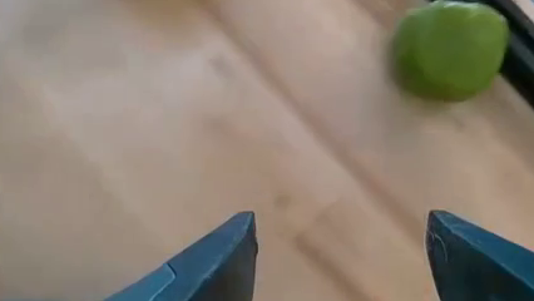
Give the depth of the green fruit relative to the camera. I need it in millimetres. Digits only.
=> 174
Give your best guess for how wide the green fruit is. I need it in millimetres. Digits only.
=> 49
